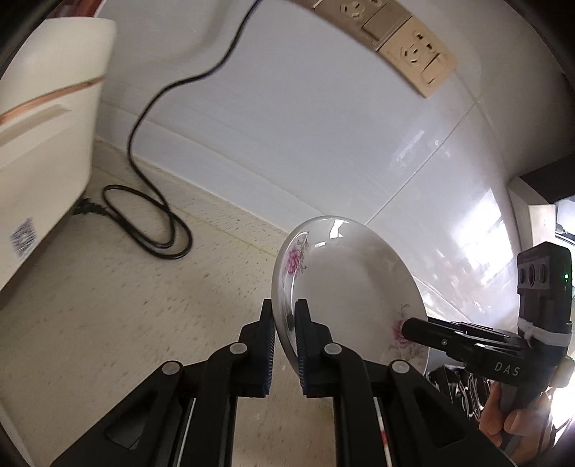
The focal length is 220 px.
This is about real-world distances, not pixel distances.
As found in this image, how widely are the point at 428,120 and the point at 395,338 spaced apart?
0.274m

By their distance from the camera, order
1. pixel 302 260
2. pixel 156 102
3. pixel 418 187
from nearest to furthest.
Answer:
pixel 302 260, pixel 156 102, pixel 418 187

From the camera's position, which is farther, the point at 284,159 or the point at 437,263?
the point at 437,263

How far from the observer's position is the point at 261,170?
0.272m

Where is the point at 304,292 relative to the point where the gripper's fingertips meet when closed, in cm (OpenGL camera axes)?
(1.5, 0.2, -2.4)

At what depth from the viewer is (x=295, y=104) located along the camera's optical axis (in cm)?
21.9

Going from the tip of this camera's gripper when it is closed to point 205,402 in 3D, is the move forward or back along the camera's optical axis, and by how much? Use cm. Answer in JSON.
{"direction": "back", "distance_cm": 8.1}

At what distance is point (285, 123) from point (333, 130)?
0.193 ft

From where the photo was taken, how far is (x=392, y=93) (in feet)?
0.658

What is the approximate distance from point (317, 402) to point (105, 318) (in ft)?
0.748

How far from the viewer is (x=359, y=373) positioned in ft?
0.201

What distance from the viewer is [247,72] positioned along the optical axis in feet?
0.627

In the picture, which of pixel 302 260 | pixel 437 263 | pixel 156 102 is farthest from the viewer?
pixel 437 263

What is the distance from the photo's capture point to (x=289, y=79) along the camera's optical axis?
19.8 cm

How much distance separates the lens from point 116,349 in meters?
0.128

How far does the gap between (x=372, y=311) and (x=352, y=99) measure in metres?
0.233

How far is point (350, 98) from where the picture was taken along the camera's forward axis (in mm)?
211

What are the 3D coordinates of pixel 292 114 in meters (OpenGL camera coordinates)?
(0.010, 0.154, -0.226)

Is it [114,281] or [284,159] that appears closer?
[114,281]

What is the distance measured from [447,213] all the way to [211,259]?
15.25 inches

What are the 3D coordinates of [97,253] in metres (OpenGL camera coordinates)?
(-0.188, -0.007, -0.165)

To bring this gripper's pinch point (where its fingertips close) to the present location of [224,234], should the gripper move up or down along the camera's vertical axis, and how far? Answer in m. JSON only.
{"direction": "up", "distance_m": 0.050}

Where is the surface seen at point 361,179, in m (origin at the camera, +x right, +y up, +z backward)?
(0.106, 0.091, -0.280)

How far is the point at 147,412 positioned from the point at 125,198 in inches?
10.51

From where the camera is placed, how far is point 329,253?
0.181 meters

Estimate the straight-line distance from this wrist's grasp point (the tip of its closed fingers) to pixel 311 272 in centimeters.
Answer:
4.4

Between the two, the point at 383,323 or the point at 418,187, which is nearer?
the point at 383,323
